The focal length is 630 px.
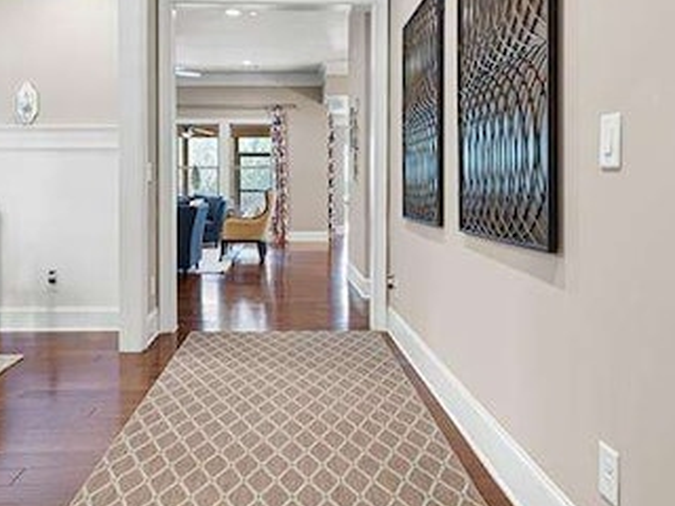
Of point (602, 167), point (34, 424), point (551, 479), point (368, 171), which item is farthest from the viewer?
point (368, 171)

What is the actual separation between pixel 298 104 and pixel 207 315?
631 centimetres

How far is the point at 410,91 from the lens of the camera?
3.48m

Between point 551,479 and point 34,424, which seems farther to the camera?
point 34,424

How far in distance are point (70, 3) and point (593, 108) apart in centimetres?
374

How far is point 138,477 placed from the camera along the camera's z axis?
2096 mm

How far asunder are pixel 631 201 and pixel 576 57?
1.36 ft

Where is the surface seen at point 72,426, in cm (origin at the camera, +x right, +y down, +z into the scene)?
(-107, 69, 255)

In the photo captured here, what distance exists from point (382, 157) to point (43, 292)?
2.49m

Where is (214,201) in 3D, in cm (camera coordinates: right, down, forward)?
(-159, -68, 792)

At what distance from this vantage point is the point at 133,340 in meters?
3.71

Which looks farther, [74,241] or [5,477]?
[74,241]

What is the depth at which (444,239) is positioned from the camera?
2.86m

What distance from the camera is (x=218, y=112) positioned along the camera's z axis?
10330 mm

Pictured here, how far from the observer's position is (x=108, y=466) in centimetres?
218

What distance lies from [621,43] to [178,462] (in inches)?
72.7

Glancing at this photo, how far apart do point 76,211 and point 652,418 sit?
12.5 feet

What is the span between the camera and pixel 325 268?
7404 millimetres

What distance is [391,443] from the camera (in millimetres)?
2412

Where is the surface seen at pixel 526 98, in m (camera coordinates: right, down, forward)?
(0.54, -0.45, 1.81)

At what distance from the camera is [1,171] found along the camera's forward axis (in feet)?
13.5

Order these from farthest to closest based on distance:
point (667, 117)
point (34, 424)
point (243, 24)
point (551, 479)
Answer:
point (243, 24) > point (34, 424) > point (551, 479) > point (667, 117)

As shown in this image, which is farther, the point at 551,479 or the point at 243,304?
the point at 243,304
